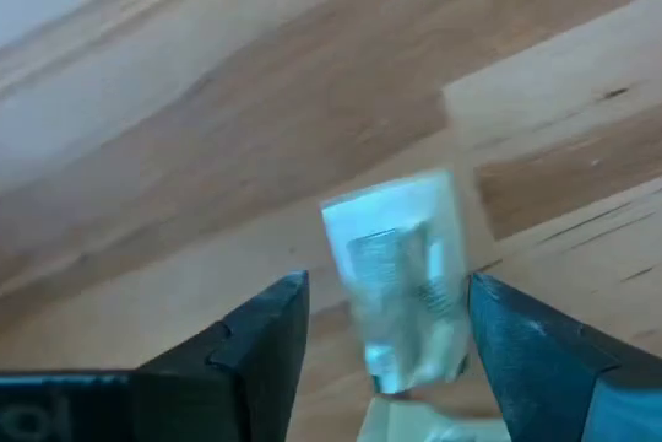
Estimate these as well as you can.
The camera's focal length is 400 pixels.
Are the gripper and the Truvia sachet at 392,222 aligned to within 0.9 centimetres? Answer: no
